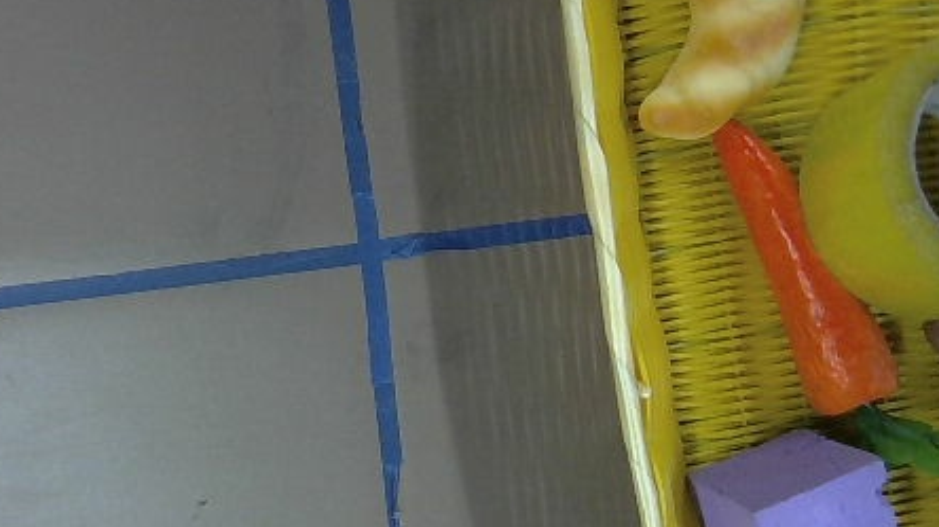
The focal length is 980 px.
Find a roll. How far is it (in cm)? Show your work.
Location: (878, 231)
Endpoints: (908, 56), (908, 318)
Apparent size = 318 - 56 = 262 px
True size: about 10.3 cm
Depth = focal length * true size / apparent size = 980 * 10.3 / 262 = 38.5 cm
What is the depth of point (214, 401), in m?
0.458
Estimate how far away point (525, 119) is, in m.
0.436
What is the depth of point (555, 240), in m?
0.446
